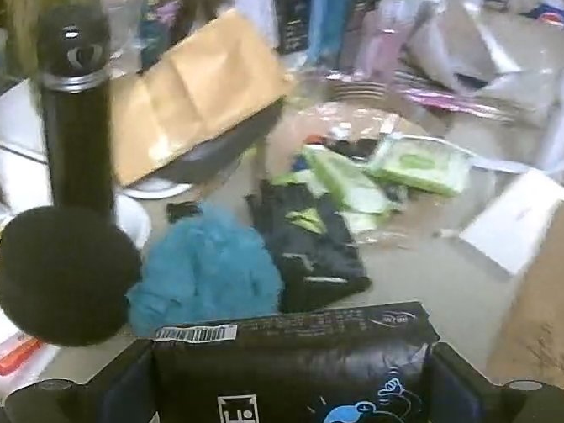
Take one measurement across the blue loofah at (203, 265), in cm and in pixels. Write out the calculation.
Actual size ≈ 9.8 cm
Edge pixels: (142, 276), (268, 254)
Size in pixels = √((268 − 142)² + (276 − 254)²) = 128 px
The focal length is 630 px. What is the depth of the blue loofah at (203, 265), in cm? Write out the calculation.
Distance from the camera = focal length × actual size ÷ size in pixels = 630 × 9.8 ÷ 128 = 48.2 cm
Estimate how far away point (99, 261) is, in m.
0.496
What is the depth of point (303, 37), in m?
0.911
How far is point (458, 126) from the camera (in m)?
0.818
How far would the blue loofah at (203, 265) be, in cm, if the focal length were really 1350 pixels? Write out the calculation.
Distance from the camera = focal length × actual size ÷ size in pixels = 1350 × 9.8 ÷ 128 = 103.4 cm
